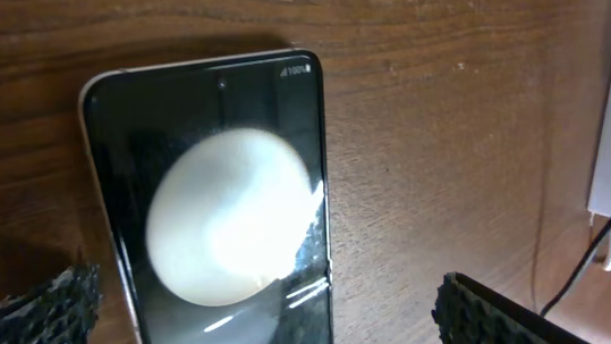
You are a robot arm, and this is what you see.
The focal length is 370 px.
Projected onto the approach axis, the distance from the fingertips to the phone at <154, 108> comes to 1.6 centimetres.
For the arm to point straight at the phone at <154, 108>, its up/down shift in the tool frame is 4.4 centimetres up.
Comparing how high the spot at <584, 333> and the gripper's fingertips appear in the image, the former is lower.
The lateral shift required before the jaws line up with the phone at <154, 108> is 2.8 centimetres left.
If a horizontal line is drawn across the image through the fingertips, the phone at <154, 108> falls above it.
